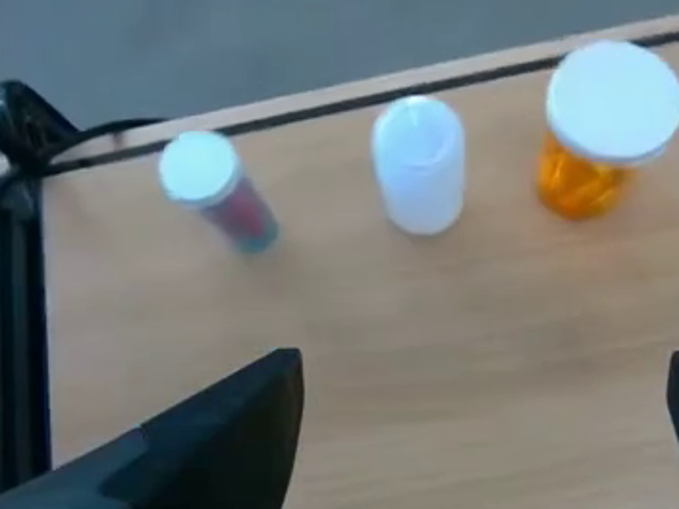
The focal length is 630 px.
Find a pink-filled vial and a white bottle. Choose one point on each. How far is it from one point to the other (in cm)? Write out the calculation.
Pink-filled vial: at (205, 182), depth ≈ 20.9 cm
White bottle: at (419, 133), depth ≈ 21.3 cm
Difference across the image ≈ 7.4 cm
Depth difference = 21.3 - 20.9 = 0.4 cm
Distance = √(difference across the image² + depth difference²) = √(7.4² + 0.4²) = 7.4 cm
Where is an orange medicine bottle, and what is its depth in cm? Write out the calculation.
Position in the image: (612, 91)
Edges: (549, 124), (670, 138)
Size in the image = √((670 - 549)² + (138 - 124)²) = 122 px
Physical size ≈ 3.9 cm
Depth = focal length · physical size / size in the image = 630 · 3.9 / 122 = 20.1 cm
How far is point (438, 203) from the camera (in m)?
0.24
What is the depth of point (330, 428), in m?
0.25
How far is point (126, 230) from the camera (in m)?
0.28
